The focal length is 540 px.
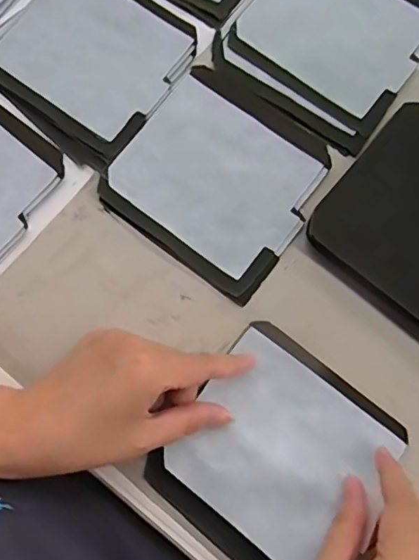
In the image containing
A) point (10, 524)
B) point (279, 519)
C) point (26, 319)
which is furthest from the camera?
point (26, 319)

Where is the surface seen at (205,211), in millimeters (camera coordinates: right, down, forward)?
(-3, -49, 388)

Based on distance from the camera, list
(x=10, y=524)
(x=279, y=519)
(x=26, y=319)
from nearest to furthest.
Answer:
(x=10, y=524) < (x=279, y=519) < (x=26, y=319)

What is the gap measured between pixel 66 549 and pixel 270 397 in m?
0.152

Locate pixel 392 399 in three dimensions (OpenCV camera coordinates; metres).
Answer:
(0.121, 0.079, 0.365)

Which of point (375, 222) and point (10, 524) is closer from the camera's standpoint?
point (10, 524)

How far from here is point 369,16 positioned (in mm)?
416

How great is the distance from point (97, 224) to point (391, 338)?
22.2 centimetres

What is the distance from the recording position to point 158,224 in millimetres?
384

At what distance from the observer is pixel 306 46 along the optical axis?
0.413 meters

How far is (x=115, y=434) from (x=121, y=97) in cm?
24.3

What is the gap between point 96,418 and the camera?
30.0 cm

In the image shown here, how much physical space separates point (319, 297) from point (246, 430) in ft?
0.342

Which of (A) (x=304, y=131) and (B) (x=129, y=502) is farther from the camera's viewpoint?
(A) (x=304, y=131)

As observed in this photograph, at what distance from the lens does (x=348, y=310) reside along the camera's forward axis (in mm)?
382

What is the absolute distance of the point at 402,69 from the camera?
408 mm

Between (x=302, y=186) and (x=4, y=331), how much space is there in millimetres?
234

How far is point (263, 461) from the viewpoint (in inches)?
13.65

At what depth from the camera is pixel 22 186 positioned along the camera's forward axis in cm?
38.8

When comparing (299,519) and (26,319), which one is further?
(26,319)

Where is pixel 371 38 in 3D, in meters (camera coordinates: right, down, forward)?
(0.125, -0.186, 0.411)

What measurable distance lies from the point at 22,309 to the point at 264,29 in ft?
0.921

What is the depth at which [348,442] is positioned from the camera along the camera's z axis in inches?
14.04
